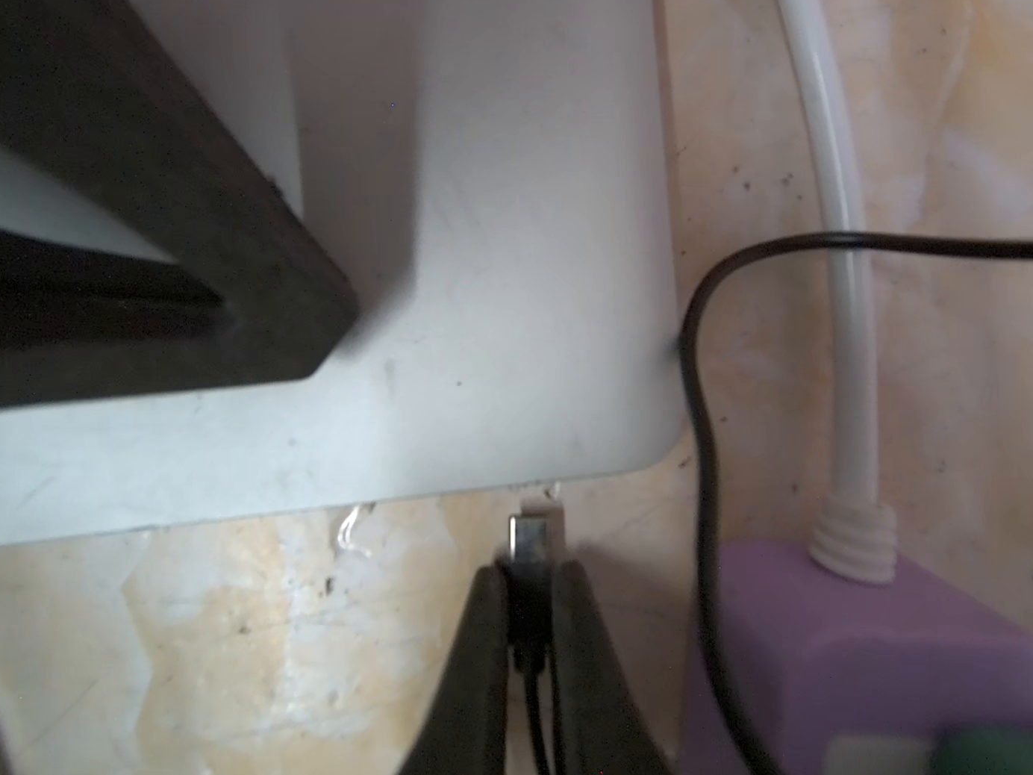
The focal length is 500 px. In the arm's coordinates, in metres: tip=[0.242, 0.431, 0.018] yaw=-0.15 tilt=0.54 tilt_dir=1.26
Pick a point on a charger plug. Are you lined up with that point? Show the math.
Charger plug: pixel (530, 543)
Spot straight below the gripper: (526, 611)
Error right in the picture ≈ 0.000 m
Error up in the picture ≈ 0.012 m
Picture right, in the arm's axes = (cos(yaw), sin(yaw)) = (cos(-0.15), sin(-0.15)) = (0.989, -0.149)
Picture up, in the arm's axes = (-sin(yaw), cos(yaw)) = (0.149, 0.989)
Move = error right × picture right + error up × picture up = 0.000 × (0.989, -0.149) + 0.012 × (0.149, 0.989) = (0.002, 0.012) m
Target = tip + move = (0.242, 0.431) + (0.002, 0.012) = (0.244, 0.443) m
Length of the move = √(0.002² + 0.012²) = 0.012 m
Lined up (within 0.02 m)? 0.012 < 0.02, so yes
